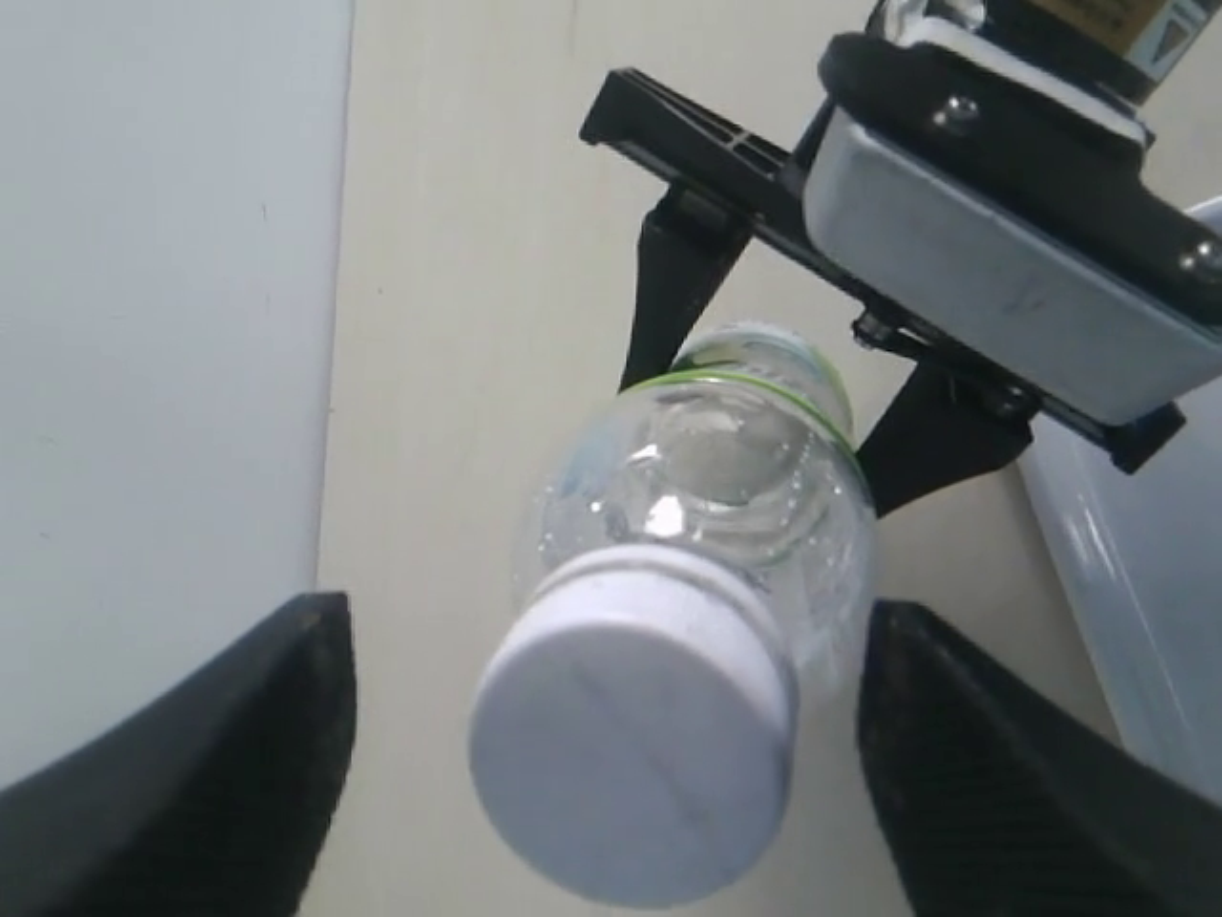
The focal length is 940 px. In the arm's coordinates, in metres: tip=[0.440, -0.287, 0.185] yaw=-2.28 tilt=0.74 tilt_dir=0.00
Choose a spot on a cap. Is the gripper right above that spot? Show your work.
Cap: at (631, 755)
Where the gripper would land: (619, 667)
Error right in the image: about 0.009 m
Error up in the image: about -0.008 m
Image right, in the arm's axes = (cos(yaw), sin(yaw)) = (cos(-2.28), sin(-2.28)) = (-0.651, -0.759)
Image up, in the arm's axes = (-sin(yaw), cos(yaw)) = (0.759, -0.651)
Move = error right * image right + error up * image up = 0.009 * (-0.651, -0.759) + (-0.008) * (0.759, -0.651) = (-0.012, -0.002) m
New position = tip + move = (0.440, -0.287) + (-0.012, -0.002) = (0.428, -0.289) m
Distance to move = sqrt((-0.012)^2 + (-0.002)^2) = 0.012 m
Lined up (within 0.02 m)? 0.012 < 0.02, so yes
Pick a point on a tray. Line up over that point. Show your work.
Tray: at (1146, 574)
Where the gripper would land: (619, 667)
Error right in the image: about 0.054 m
Error up in the image: about 0.014 m
Image right, in the arm's axes = (cos(yaw), sin(yaw)) = (cos(-2.28), sin(-2.28)) = (-0.651, -0.759)
Image up, in the arm's axes = (-sin(yaw), cos(yaw)) = (0.759, -0.651)
Move = error right * image right + error up * image up = 0.054 * (-0.651, -0.759) + 0.014 * (0.759, -0.651) = (-0.025, -0.050) m
New position = tip + move = (0.440, -0.287) + (-0.025, -0.050) = (0.415, -0.337) m
Distance to move = sqrt((-0.025)^2 + (-0.050)^2) = 0.056 m
Lined up already (within 0.02 m)? 0.056 >= 0.02, so no
